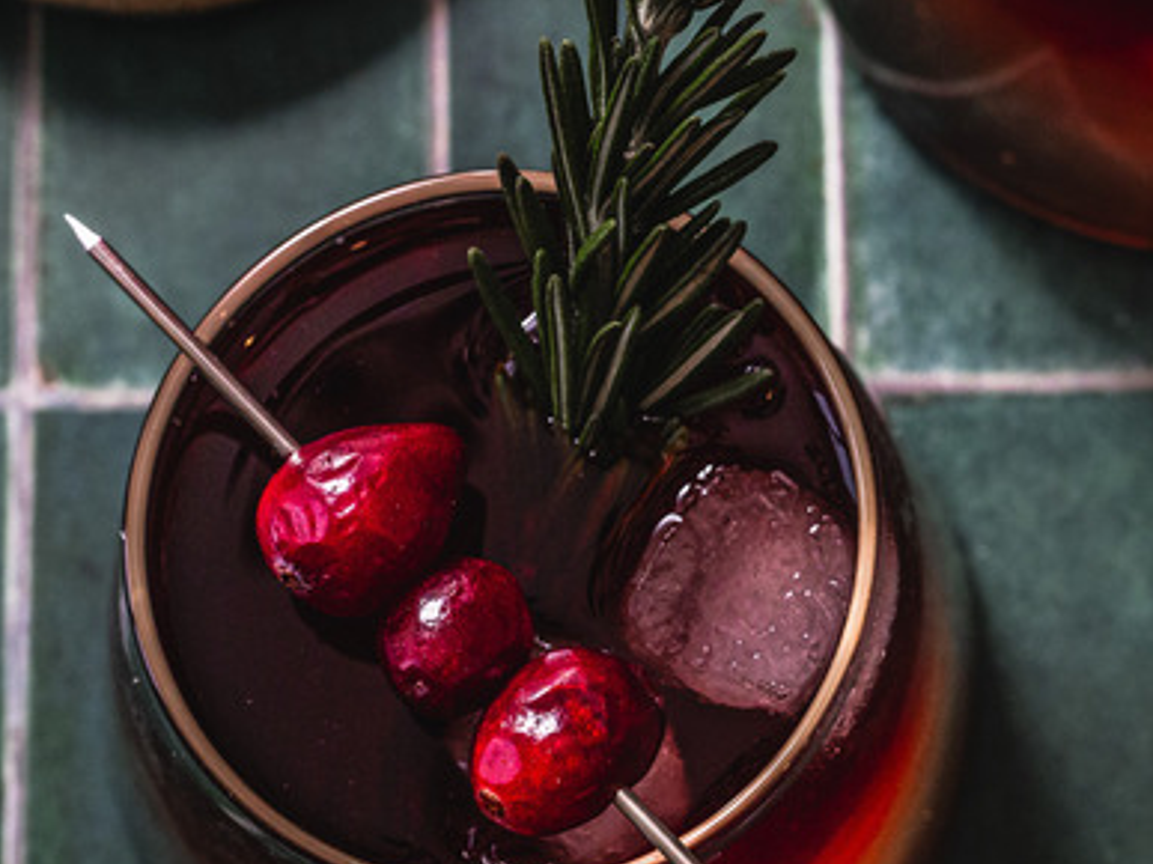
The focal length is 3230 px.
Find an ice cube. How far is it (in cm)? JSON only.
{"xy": [740, 591], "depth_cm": 30.5}
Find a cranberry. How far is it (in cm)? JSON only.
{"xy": [361, 513], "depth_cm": 29.1}
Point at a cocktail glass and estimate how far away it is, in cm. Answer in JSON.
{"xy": [385, 799], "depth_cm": 29.9}
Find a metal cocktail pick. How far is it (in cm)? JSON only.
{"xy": [627, 802], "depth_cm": 28.8}
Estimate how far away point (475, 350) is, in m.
0.314
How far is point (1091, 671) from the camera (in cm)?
39.1
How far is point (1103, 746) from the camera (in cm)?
39.0
